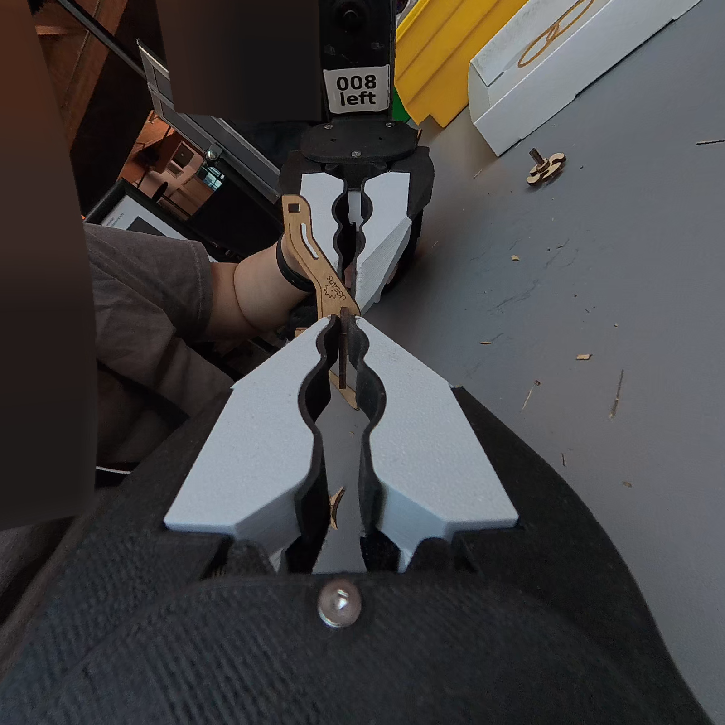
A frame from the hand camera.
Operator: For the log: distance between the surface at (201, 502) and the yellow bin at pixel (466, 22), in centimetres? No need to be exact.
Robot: Close to 49 cm.
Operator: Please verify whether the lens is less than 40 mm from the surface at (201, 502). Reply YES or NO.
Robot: NO
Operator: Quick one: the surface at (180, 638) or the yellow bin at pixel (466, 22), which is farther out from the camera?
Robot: It would be the yellow bin at pixel (466, 22).
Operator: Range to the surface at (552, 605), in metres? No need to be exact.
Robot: I'd say 0.06 m.
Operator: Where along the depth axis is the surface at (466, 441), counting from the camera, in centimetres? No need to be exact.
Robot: 8 cm, roughly.
